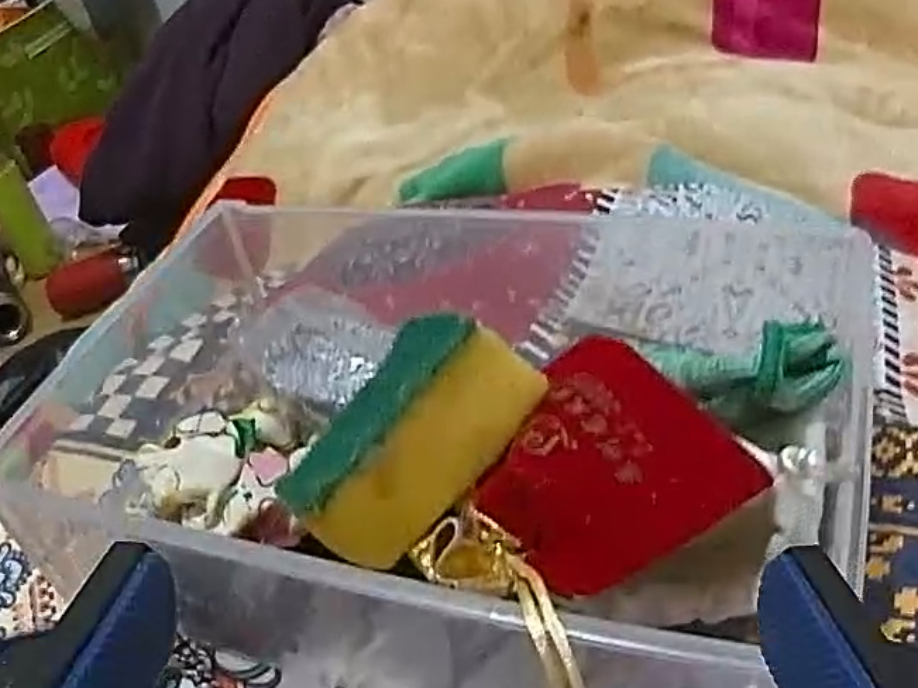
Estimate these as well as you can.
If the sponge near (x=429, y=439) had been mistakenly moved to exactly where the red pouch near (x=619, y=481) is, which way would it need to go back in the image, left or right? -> Left.
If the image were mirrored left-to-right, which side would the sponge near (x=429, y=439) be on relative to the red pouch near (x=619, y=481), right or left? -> Right.
